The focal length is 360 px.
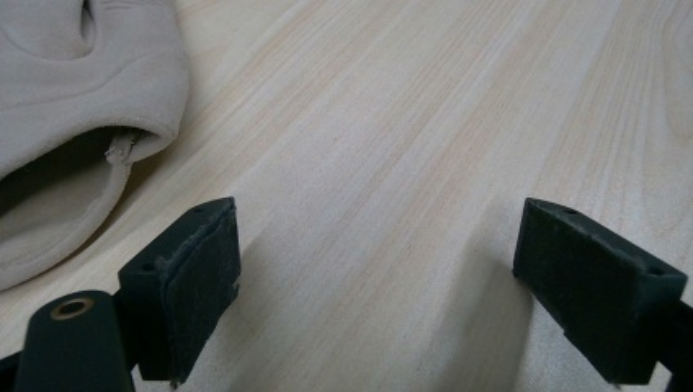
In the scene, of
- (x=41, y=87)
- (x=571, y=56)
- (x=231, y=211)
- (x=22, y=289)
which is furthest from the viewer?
(x=571, y=56)

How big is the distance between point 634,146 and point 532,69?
1.87 inches

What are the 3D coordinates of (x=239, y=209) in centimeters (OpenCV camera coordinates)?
(-3.5, 0.4, 11.7)

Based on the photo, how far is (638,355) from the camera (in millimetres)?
63

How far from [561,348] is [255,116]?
0.124 m

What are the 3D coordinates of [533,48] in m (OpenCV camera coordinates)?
(0.080, -0.063, 0.151)

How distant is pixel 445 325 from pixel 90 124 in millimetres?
111

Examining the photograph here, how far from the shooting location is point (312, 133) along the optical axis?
0.426ft

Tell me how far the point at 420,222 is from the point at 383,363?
0.142 feet

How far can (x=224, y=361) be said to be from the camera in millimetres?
96

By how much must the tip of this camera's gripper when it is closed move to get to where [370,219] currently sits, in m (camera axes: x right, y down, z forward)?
(-0.002, 0.000, 0.001)

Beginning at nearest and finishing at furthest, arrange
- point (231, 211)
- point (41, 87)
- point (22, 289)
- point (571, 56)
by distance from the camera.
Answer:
point (231, 211) → point (22, 289) → point (41, 87) → point (571, 56)

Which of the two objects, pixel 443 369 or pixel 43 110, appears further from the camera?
pixel 43 110

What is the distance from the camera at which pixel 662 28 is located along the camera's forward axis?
156 mm

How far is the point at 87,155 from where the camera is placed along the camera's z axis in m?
0.119

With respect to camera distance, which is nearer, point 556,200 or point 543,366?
point 543,366

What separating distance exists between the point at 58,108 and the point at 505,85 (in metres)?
0.165

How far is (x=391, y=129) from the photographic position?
0.131 meters

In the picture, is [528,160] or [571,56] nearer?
[528,160]

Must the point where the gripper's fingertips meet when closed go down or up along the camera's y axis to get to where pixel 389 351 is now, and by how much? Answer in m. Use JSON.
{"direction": "down", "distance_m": 0.035}

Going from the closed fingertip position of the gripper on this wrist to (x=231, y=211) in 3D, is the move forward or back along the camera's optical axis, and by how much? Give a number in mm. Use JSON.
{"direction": "back", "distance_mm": 29}

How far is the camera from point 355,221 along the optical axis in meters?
0.114

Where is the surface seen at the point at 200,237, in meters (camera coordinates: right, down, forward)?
(-0.029, 0.008, 0.071)

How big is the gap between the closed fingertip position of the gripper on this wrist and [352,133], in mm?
36

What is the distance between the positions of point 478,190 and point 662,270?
0.063m

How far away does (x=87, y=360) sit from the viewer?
0.047m

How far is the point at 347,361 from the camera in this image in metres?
0.096
